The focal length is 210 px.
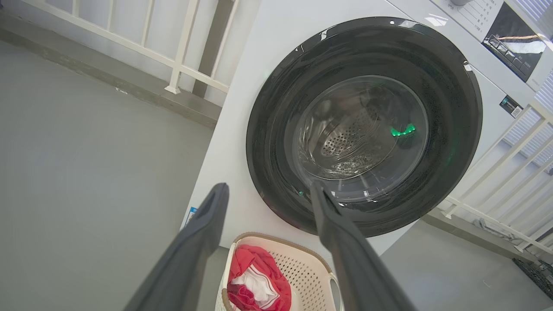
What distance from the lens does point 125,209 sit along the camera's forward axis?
0.579 meters

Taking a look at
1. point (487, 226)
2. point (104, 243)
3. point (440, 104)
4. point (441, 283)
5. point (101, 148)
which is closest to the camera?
point (440, 104)

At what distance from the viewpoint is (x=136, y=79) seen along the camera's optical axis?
3.511ft

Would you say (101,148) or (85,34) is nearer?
(101,148)

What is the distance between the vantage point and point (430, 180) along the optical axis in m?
0.460

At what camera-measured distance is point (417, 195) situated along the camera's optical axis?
18.70 inches

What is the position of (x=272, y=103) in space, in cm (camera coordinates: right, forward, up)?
(-0.4, 37.5, 8.2)

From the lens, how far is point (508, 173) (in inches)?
52.99

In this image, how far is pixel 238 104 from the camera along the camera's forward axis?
40.4cm

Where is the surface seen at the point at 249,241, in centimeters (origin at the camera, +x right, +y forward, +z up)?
(-6.3, 54.3, -23.3)

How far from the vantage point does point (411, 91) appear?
397mm

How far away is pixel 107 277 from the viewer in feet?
1.433

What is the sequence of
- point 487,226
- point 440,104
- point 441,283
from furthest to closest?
point 487,226 → point 441,283 → point 440,104

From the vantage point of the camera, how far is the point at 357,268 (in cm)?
6.8

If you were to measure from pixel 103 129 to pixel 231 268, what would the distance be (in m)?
0.720

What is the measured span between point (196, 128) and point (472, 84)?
1.012 meters

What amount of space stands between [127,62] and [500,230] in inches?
110.96

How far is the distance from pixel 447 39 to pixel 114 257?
78.3cm

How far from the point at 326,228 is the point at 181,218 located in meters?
0.643

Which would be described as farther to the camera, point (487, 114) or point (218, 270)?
point (218, 270)

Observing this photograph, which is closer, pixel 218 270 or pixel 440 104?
pixel 440 104

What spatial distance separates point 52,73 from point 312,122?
1.194 m

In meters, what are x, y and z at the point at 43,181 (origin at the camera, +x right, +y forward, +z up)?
(-0.600, 0.530, -0.082)
